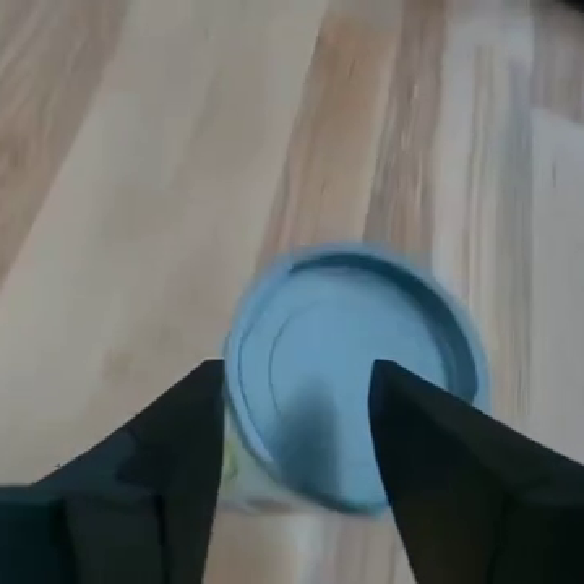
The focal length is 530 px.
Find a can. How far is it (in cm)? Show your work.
Position in the image: (341, 309)
Opposite edges: (353, 513), (360, 245)
Apparent size = √((360 − 353)² + (513 − 245)²) = 268 px
True size ≈ 6.1 cm
Distance = focal length × true size ÷ apparent size = 530 × 6.1 ÷ 268 = 12.1 cm
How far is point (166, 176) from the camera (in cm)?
21.7
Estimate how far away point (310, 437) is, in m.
0.12
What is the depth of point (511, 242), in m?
0.25
